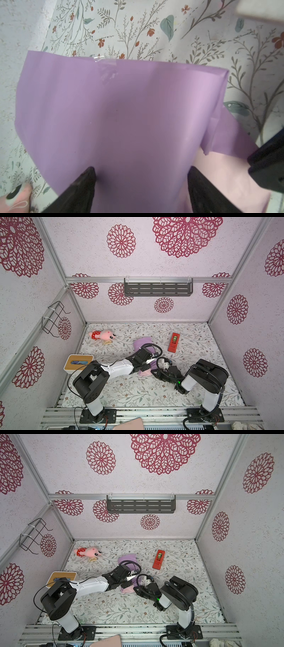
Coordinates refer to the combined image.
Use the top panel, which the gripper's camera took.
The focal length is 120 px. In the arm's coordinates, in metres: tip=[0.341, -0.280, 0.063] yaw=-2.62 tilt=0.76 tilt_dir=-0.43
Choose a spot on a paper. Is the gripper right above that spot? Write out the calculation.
Paper: pixel (123, 110)
Going straight down, the gripper lands at: (142, 173)
Gap right in the image ≈ -0.005 m
Gap up in the image ≈ 0.046 m
Image right, in the arm's axes = (cos(yaw), sin(yaw)) = (cos(-2.62), sin(-2.62)) = (-0.867, -0.498)
Image up, in the arm's axes = (-sin(yaw), cos(yaw)) = (0.498, -0.867)
Move = gap right × image right + gap up × image up = -0.005 × (-0.867, -0.498) + 0.046 × (0.498, -0.867) = (0.027, -0.037) m
Goal = tip + move = (0.341, -0.280) + (0.027, -0.037) = (0.368, -0.317) m
Length of the move = √(0.027² + (-0.037)²) = 0.046 m
Lined up (within 0.02 m)? 0.046 ≥ 0.02, so no
